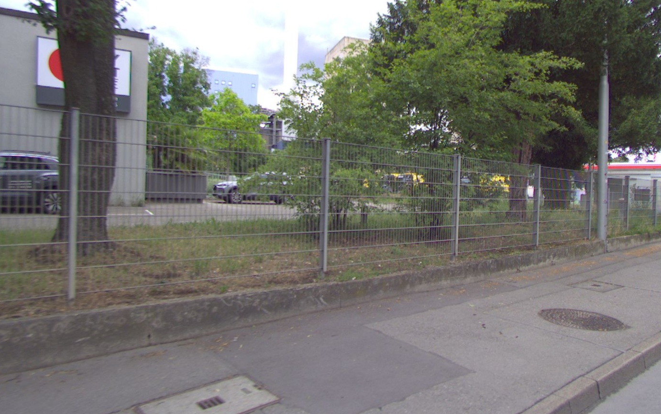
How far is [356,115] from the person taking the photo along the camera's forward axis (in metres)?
8.75

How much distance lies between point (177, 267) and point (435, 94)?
6469 mm

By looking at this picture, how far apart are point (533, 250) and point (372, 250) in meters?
3.13

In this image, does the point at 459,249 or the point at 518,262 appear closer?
the point at 459,249

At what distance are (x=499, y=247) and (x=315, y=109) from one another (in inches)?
175

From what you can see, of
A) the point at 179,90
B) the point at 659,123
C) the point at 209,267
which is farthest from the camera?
the point at 179,90

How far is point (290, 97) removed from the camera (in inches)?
377

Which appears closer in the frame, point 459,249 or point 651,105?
point 459,249

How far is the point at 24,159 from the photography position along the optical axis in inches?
147

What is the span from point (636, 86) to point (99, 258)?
40.6ft

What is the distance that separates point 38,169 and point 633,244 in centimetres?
1234

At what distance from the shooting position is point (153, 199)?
56.9 feet

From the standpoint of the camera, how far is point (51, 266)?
478 cm

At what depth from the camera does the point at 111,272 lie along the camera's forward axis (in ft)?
15.1

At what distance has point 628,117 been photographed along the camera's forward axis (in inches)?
646

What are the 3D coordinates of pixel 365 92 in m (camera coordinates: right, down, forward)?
(0.73, -2.23, 9.58)

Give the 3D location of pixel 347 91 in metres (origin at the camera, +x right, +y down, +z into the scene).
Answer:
(0.35, -2.20, 9.39)

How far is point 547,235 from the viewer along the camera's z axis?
984 centimetres

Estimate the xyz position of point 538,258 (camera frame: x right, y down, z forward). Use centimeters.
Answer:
(372, 89, 823)

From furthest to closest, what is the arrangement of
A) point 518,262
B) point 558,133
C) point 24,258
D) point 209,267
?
1. point 558,133
2. point 518,262
3. point 209,267
4. point 24,258

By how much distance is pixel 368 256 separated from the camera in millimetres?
6631

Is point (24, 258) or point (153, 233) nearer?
point (24, 258)

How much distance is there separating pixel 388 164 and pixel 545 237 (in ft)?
13.4
